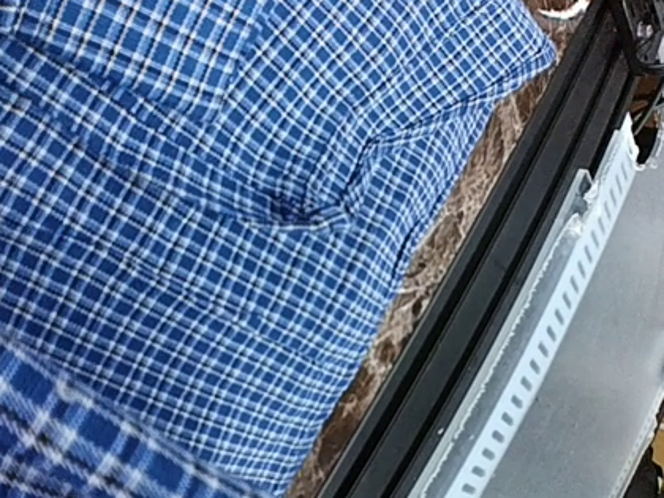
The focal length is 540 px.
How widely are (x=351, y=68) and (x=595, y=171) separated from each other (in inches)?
7.94

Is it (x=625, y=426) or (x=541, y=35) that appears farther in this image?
(x=625, y=426)

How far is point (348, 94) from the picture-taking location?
0.506 feet

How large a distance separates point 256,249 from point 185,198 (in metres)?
0.027

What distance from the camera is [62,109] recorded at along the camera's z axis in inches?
4.12

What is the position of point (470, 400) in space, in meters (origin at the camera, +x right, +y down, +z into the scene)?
(0.065, 0.071, 0.242)

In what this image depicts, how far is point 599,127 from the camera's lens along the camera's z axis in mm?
283

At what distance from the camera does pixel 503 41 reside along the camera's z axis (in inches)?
6.89

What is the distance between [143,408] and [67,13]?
0.324ft

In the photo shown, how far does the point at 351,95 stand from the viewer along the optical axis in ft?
0.506

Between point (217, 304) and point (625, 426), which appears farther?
point (625, 426)

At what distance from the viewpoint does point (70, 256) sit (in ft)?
0.377

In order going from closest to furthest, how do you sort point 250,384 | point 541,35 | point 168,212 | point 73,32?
point 73,32 → point 168,212 → point 250,384 → point 541,35

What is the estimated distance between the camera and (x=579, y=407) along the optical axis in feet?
1.139

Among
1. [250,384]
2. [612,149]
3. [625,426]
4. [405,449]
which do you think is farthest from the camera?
[625,426]

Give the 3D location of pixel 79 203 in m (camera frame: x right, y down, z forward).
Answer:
(-0.057, -0.011, 0.114)

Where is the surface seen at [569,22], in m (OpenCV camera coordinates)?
(0.119, -0.118, 0.243)

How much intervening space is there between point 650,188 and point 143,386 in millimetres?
370

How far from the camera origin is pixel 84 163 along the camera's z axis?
0.113 metres

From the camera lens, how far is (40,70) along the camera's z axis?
0.100 m

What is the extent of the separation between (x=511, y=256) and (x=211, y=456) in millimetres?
163

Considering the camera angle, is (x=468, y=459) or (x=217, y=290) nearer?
(x=217, y=290)

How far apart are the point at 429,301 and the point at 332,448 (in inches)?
2.69
